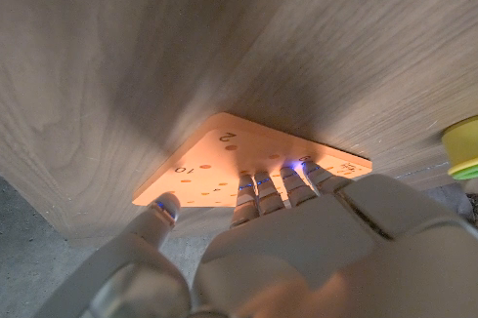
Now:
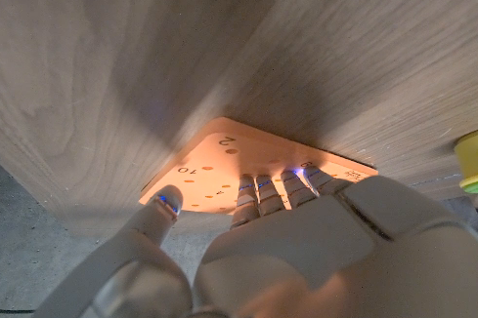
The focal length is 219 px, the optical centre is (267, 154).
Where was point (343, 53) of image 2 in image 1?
[334, 59]
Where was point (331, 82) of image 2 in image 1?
[325, 85]
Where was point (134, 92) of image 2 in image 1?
[140, 103]
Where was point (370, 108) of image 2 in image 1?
[361, 106]
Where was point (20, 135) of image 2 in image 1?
[27, 150]
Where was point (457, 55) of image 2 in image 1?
[437, 55]
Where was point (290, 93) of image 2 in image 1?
[287, 96]
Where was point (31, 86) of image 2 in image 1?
[42, 103]
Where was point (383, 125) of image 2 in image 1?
[374, 121]
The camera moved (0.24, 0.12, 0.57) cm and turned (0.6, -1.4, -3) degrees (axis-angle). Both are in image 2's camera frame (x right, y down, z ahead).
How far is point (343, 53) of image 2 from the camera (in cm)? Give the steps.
Match in image 1: (334, 59)
Lens distortion: small, but non-square pixels can throw off triangulation
Estimated depth ≈ 6.6 cm
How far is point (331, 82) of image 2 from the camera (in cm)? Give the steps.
Match in image 1: (325, 85)
Lens distortion: small, but non-square pixels can throw off triangulation
Estimated depth ≈ 7.6 cm
